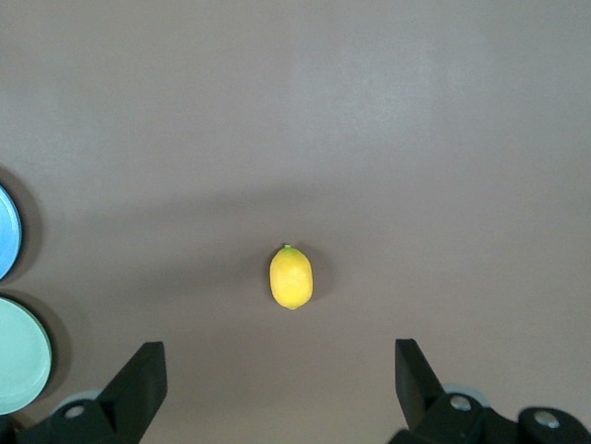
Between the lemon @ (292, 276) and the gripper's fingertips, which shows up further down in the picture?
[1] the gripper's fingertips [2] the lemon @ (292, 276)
[1] the gripper's fingertips
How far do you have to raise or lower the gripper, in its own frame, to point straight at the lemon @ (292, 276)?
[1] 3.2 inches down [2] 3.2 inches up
[1] 3.2 inches down
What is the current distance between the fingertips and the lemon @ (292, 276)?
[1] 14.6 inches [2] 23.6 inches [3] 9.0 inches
[1] 14.6 inches
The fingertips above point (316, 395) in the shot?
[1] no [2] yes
[2] yes
